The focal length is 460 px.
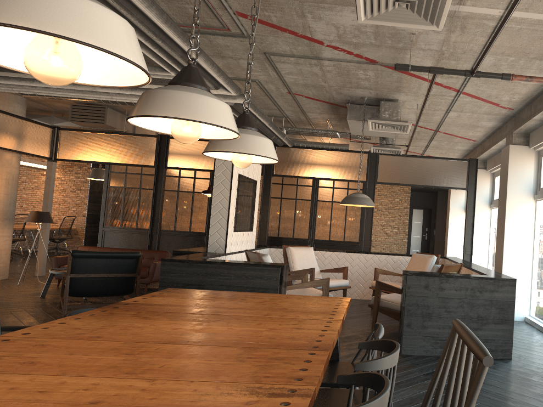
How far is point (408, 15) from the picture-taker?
301 cm

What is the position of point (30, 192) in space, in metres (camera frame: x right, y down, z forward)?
(-6.45, -0.29, 15.51)

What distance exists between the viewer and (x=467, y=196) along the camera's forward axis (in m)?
8.23

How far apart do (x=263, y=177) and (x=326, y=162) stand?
1223 millimetres

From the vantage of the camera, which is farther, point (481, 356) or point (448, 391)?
point (448, 391)

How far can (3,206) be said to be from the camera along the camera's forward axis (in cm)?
927

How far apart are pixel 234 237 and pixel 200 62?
2.40 m

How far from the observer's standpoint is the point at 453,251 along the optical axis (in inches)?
456

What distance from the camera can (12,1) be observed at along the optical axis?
3.24 ft

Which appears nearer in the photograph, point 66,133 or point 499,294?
point 499,294

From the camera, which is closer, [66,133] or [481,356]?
[481,356]

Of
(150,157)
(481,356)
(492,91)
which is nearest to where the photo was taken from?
(481,356)

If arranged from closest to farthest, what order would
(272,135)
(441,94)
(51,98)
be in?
(441,94)
(51,98)
(272,135)

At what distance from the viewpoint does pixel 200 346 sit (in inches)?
69.6

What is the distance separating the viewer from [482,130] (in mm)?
7330

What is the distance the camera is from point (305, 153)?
9.00m

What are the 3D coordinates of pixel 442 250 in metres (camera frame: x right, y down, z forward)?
(5.50, 1.56, 14.27)

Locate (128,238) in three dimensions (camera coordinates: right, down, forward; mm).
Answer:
(-2808, 730, 10781)

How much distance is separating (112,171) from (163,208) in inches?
50.8

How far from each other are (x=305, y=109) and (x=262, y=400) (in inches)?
264

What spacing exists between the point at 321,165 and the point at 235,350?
7381mm

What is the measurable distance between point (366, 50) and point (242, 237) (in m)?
3.17

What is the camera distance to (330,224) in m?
9.84
